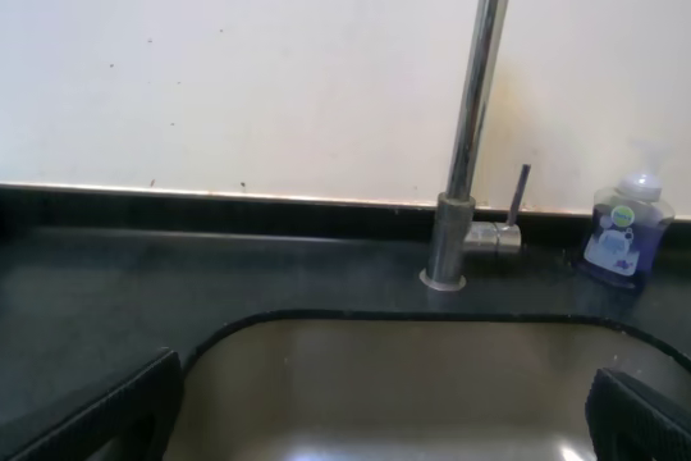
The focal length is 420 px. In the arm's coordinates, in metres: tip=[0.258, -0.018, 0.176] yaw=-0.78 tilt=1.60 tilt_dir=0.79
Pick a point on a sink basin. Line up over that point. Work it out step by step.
Sink basin: at (311, 389)
Where the gripper would land: below the image
Gap right in the image ≈ -0.058 m
Gap up in the image ≈ 0.186 m
Image right, in the arm's axes = (cos(yaw), sin(yaw)) = (cos(-0.78), sin(-0.78)) = (0.711, -0.703)
Image up, in the arm's axes = (-sin(yaw), cos(yaw)) = (0.703, 0.711)
Move = gap right × image right + gap up × image up = -0.058 × (0.711, -0.703) + 0.186 × (0.703, 0.711) = (0.090, 0.173) m
New position = tip + move = (0.258, -0.018) + (0.090, 0.173) = (0.348, 0.155) m
Length of the move = √(0.090² + 0.173²) = 0.195 m
Lined up already (within 0.02 m)? 0.195 ≥ 0.02, so no
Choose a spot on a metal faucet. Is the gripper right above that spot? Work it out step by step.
Metal faucet: at (461, 236)
Where the gripper would land: below the image
Gap right in the image ≈ 0.072 m
Gap up in the image ≈ 0.290 m
Image right, in the arm's axes = (cos(yaw), sin(yaw)) = (cos(-0.78), sin(-0.78)) = (0.711, -0.703)
Image up, in the arm's axes = (-sin(yaw), cos(yaw)) = (0.703, 0.711)
Move = gap right × image right + gap up × image up = 0.072 × (0.711, -0.703) + 0.290 × (0.703, 0.711) = (0.255, 0.156) m
New position = tip + move = (0.258, -0.018) + (0.255, 0.156) = (0.513, 0.138) m
Length of the move = √(0.255² + 0.156²) = 0.299 m
Lined up (within 0.02 m)? 0.299 ≥ 0.02, so no
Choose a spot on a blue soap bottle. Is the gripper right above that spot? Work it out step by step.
Blue soap bottle: at (632, 217)
Where the gripper would land: below the image
Gap right in the image ≈ 0.262 m
Gap up in the image ≈ 0.341 m
Image right, in the arm's axes = (cos(yaw), sin(yaw)) = (cos(-0.78), sin(-0.78)) = (0.711, -0.703)
Image up, in the arm's axes = (-sin(yaw), cos(yaw)) = (0.703, 0.711)
Move = gap right × image right + gap up × image up = 0.262 × (0.711, -0.703) + 0.341 × (0.703, 0.711) = (0.426, 0.058) m
New position = tip + move = (0.258, -0.018) + (0.426, 0.058) = (0.684, 0.040) m
Length of the move = √(0.426² + 0.058²) = 0.430 m
Lined up (within 0.02 m)? 0.430 ≥ 0.02, so no
